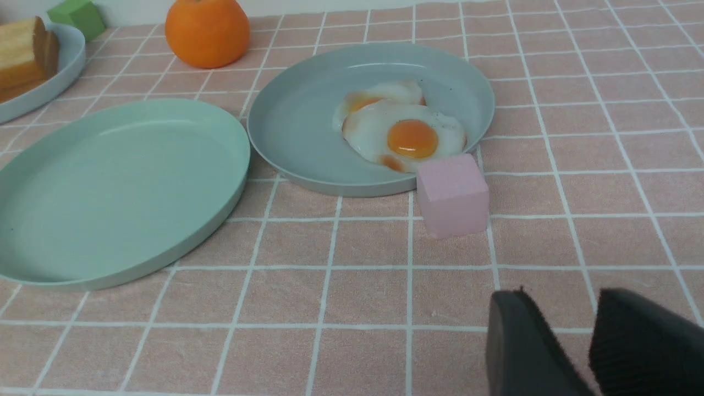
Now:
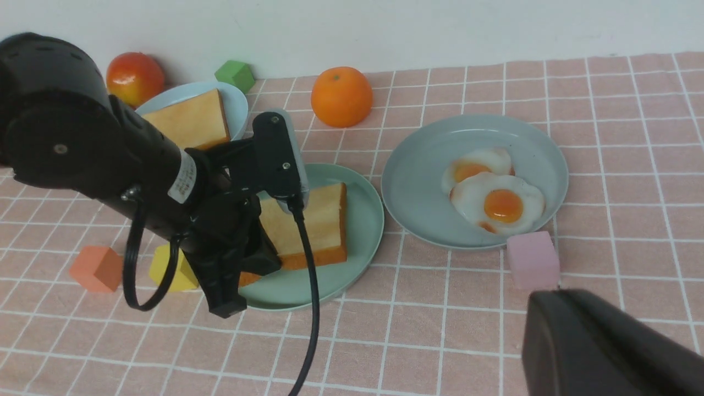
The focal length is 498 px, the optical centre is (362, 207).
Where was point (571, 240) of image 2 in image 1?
[503, 176]
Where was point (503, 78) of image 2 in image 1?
[412, 19]
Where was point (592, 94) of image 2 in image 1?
[517, 31]
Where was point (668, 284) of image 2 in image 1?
[636, 221]
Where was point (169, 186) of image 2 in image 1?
moved
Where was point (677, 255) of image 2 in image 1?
[642, 187]
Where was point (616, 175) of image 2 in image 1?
[553, 105]
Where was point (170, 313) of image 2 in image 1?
out of view
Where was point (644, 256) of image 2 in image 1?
[600, 190]
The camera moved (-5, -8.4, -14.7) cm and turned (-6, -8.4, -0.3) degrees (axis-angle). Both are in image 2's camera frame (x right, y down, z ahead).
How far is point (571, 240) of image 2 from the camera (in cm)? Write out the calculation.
Match in image 1: (503, 176)
Lens distortion: small
Without the rotation = (503, 176) rotated by (6, 8.4, 0.3) degrees = (589, 121)
Shift in y = 121 - 240 = -119 px
Pixels from centre = 121 - 207 = -86 px
Depth = (focal length * move down - pixels from centre * move ahead) / shift = (498 * (-8.4) - (-86) * (-14.7)) / (-119) = (-4183.2 - 1264.2) / (-119) = -5447.4 / (-119) = 45.8 cm
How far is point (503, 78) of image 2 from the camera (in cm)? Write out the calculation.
Match in image 1: (412, 19)
Lens distortion: small
Without the rotation = (412, 19) rotated by (6, 8.4, 0.3) degrees = (493, -49)
Shift in y = -49 - 78 = -127 px
Pixels from centre = -49 - 207 = -256 px
Depth = (focal length * move down - pixels from centre * move ahead) / shift = (498 * (-8.4) - (-256) * (-14.7)) / (-127) = (-4183.2 - 3763.2) / (-127) = -7946.4 / (-127) = 62.6 cm
